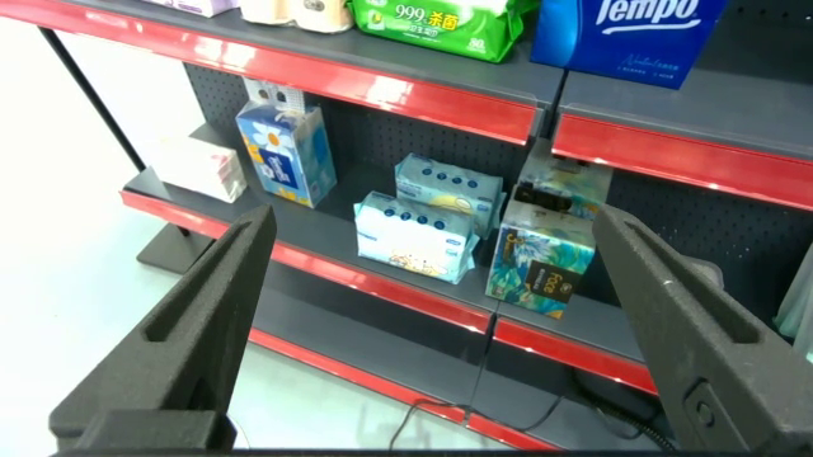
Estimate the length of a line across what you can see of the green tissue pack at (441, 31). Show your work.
Actual size ~ 18.3 cm
Edges: (363, 31), (521, 31)
Size in the image = 521 - 363 = 158 px
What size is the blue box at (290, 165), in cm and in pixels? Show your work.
Actual size ~ 19.0 cm
Edges: (277, 109), (299, 203)
Size in the image = sqrt((299 - 277)**2 + (203 - 109)**2) = 97 px
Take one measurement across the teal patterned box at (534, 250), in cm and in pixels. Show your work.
Actual size ~ 12.6 cm
Edges: (499, 238), (585, 268)
Size in the image = sqrt((585 - 499)**2 + (268 - 238)**2) = 91 px
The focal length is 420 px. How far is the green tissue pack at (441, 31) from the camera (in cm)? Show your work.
Depth = focal length * actual size / size in the image = 420 * 18.3 / 158 = 48.6 cm
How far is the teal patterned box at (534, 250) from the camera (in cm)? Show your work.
Depth = focal length * actual size / size in the image = 420 * 12.6 / 91 = 58.2 cm
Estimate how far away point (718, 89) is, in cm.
42.9
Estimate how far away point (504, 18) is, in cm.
43.2
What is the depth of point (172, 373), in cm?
7.1
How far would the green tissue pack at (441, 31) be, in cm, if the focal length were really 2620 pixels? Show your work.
Depth = focal length * actual size / size in the image = 2620 * 18.3 / 158 = 303.5 cm
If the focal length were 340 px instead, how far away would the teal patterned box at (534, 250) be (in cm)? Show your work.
Depth = focal length * actual size / size in the image = 340 * 12.6 / 91 = 47.1 cm
